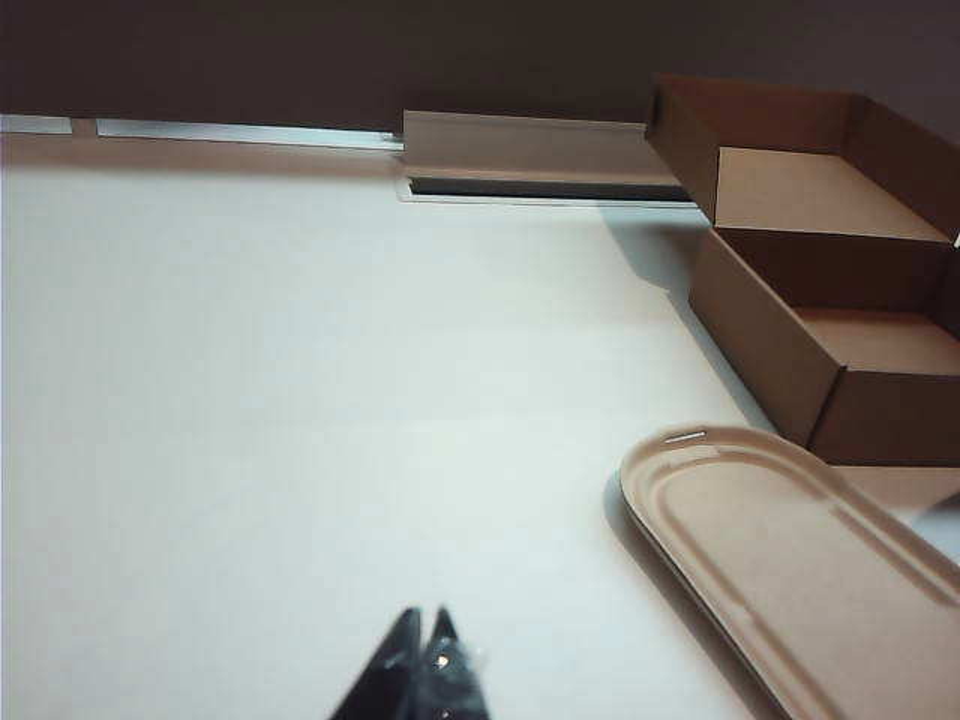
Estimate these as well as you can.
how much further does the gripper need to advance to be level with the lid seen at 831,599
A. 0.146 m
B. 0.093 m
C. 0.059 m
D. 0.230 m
A.

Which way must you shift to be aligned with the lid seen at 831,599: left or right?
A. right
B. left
A.

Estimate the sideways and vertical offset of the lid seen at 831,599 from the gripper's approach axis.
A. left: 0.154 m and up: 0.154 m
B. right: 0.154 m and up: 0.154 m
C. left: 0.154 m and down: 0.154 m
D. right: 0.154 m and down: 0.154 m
D.

